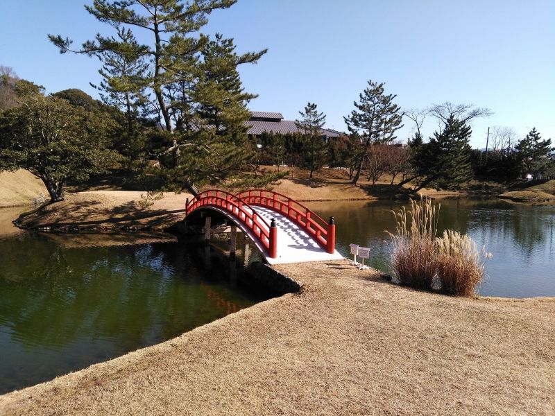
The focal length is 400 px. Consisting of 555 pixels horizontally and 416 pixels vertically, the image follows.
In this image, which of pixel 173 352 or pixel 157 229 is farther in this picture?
pixel 157 229

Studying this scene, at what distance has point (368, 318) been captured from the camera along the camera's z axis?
7730 mm

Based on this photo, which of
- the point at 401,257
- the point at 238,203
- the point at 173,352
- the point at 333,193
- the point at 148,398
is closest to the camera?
the point at 148,398

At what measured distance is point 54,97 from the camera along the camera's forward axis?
25.6m

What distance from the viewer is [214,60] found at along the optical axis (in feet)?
69.9

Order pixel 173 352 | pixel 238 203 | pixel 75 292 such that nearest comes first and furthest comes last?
pixel 173 352, pixel 75 292, pixel 238 203

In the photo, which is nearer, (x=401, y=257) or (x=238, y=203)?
(x=401, y=257)

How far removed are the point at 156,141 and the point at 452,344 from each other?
19.7 meters

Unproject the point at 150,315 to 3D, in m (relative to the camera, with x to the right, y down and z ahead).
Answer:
(-3.35, 2.83, 10.46)

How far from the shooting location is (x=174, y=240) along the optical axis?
20875mm

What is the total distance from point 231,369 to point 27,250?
16.3 m

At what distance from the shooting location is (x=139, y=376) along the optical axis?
5.84 meters

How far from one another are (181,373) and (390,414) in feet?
9.86

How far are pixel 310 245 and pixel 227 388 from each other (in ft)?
28.1

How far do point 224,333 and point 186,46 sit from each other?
17436 mm

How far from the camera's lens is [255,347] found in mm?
6703

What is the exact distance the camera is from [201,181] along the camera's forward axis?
22938 mm

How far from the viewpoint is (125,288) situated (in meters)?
12.8

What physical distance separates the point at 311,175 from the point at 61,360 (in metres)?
42.7

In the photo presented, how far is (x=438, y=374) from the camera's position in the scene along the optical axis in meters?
5.58

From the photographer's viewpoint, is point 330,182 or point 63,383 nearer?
point 63,383

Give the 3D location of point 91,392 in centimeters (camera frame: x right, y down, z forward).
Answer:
(-257, 254, 546)

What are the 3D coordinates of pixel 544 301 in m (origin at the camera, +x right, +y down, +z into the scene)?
(6.22, 2.17, 9.20)
